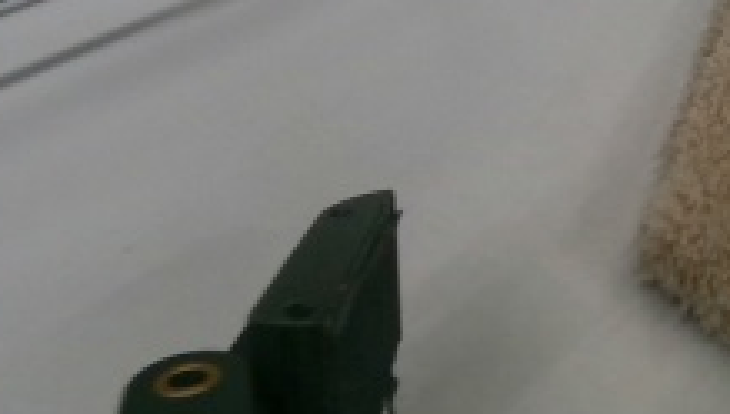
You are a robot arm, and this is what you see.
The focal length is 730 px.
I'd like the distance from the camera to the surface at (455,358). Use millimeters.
Around 136 millimeters
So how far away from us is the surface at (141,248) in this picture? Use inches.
Around 5.9 inches
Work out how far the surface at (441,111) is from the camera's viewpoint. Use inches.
Around 6.5 inches
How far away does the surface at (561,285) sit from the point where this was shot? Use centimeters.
Around 14.3 centimeters
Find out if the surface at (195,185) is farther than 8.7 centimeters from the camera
Yes
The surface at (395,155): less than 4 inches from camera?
No
